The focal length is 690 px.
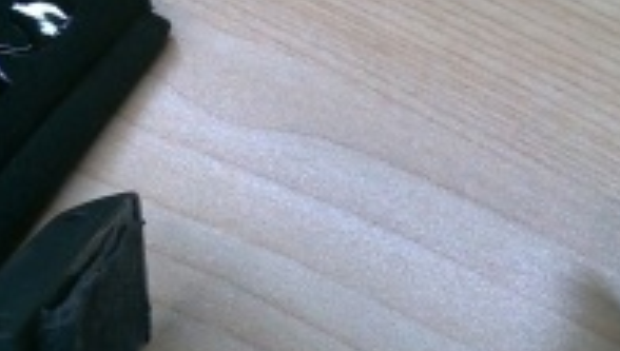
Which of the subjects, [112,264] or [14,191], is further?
[14,191]

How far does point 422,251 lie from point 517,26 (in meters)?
0.052

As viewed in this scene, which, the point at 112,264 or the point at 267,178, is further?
the point at 267,178

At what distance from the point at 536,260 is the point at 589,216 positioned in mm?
13

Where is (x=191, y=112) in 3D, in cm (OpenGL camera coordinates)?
(-2.1, 1.1, -12.4)

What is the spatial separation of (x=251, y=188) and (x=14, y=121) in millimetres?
40

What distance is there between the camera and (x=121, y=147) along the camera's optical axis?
12.1 cm

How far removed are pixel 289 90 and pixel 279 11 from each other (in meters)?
0.019

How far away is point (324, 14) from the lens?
0.134m

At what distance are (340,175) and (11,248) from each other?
5.4cm

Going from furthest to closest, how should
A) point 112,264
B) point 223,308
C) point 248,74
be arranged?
point 248,74
point 223,308
point 112,264

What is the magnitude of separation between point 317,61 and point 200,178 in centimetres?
3.2

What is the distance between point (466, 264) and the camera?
110mm

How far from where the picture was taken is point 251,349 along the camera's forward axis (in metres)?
0.104

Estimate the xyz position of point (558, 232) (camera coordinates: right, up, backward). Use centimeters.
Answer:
(4.1, -0.9, -11.2)

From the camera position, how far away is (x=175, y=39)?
0.132m

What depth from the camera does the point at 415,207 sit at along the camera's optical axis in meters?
0.115

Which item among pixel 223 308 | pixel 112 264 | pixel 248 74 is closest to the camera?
pixel 112 264

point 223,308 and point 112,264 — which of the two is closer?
point 112,264

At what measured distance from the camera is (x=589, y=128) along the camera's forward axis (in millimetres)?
122

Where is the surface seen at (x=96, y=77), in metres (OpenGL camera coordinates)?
(-0.037, 0.017, -0.121)

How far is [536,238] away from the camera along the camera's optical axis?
0.112 m

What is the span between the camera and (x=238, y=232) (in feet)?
0.370
